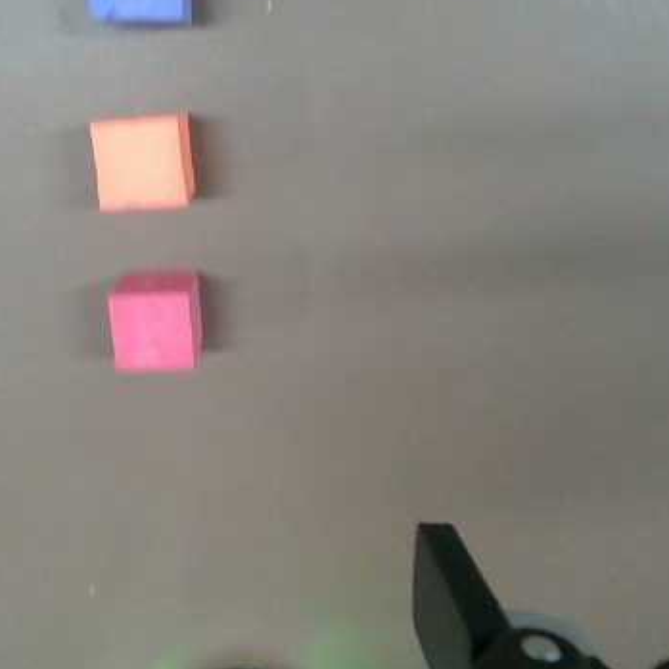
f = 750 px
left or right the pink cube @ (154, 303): Left
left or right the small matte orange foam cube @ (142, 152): Left
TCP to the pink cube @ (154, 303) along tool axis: 15.0 inches
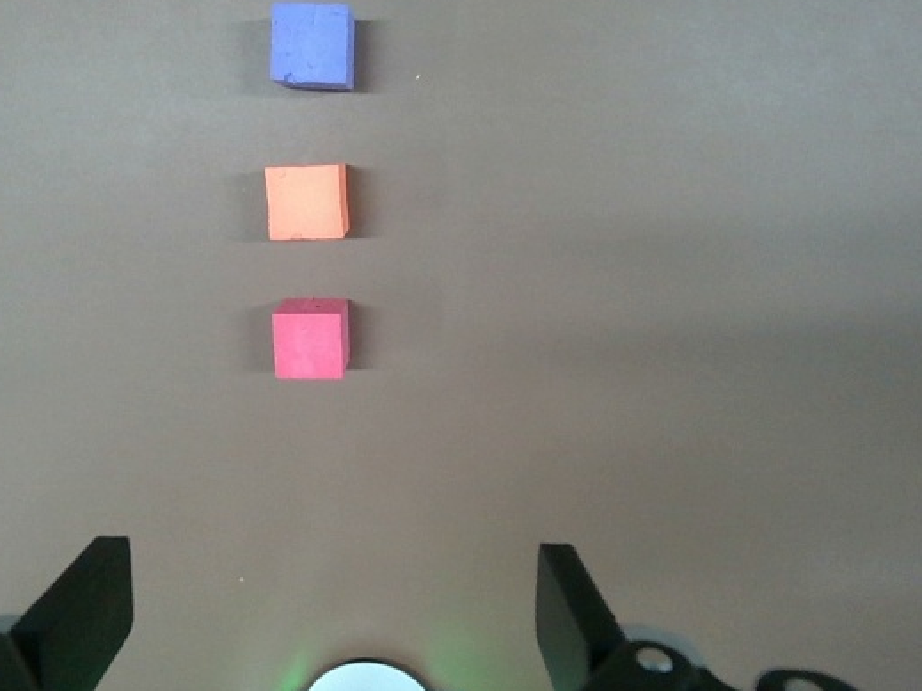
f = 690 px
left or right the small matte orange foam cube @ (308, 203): Left
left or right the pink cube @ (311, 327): Left
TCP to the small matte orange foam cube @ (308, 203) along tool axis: 16.3 inches
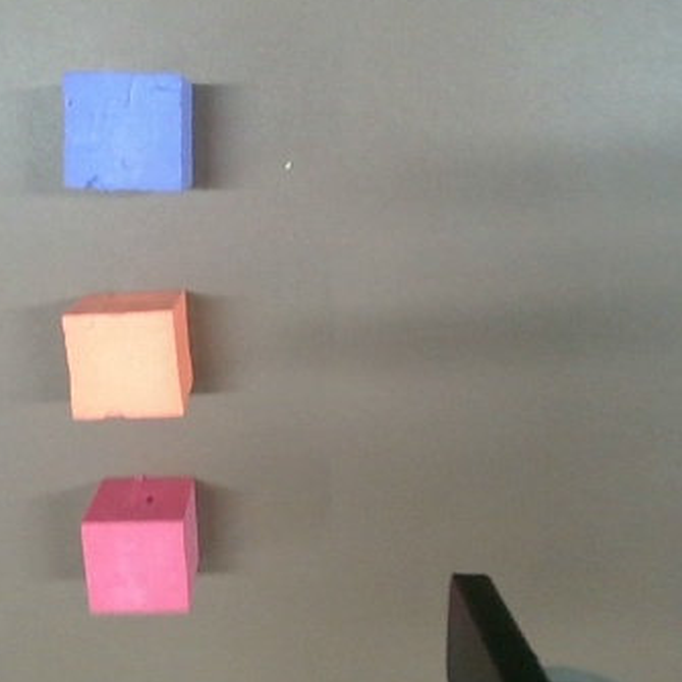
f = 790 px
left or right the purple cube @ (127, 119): Left
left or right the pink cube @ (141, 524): Left
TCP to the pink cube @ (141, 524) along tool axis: 11.2 inches
